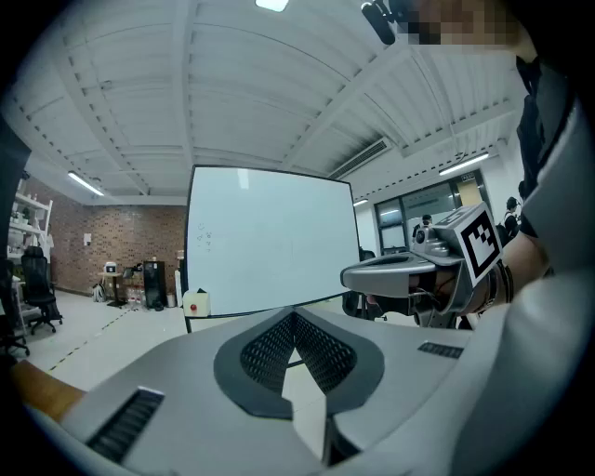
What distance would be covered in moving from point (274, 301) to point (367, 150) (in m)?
2.692

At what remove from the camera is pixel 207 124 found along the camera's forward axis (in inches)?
59.27

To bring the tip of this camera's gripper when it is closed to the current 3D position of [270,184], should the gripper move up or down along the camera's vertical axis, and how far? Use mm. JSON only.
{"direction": "up", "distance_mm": 388}

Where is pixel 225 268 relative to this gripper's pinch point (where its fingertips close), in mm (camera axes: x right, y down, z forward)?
(-394, 128, 603)

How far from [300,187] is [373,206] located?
4665 millimetres

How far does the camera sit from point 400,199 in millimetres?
4101

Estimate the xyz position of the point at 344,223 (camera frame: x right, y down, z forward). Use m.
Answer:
(0.384, -0.093, 1.065)

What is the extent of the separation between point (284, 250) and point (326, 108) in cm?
195.1

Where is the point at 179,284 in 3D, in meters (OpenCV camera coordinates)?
(-2.515, 1.080, 2.440)

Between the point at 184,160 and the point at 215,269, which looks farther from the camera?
the point at 184,160

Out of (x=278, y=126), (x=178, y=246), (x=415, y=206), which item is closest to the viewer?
(x=278, y=126)

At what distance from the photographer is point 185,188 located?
9.462 feet

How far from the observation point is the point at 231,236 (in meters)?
0.750

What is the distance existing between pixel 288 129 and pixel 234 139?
895 millimetres

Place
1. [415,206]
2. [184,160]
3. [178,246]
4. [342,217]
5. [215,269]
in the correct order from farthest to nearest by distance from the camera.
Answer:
1. [415,206]
2. [178,246]
3. [184,160]
4. [342,217]
5. [215,269]

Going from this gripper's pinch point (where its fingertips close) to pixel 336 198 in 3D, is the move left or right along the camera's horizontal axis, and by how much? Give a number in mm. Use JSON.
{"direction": "right", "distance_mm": 314}

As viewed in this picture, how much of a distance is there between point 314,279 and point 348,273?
0.782 m

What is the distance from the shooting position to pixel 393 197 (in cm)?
422.2

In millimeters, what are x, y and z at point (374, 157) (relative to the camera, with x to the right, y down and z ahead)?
(1400, -1391, 2119)

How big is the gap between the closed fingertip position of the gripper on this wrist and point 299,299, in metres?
0.816

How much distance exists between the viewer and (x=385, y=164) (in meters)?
2.386

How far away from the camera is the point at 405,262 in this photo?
14.0cm

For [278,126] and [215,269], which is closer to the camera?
[215,269]

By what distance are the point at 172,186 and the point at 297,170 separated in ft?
10.107

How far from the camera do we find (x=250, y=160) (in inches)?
97.16

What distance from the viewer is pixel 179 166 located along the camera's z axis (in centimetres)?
217.9

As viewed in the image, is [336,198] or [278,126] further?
[278,126]
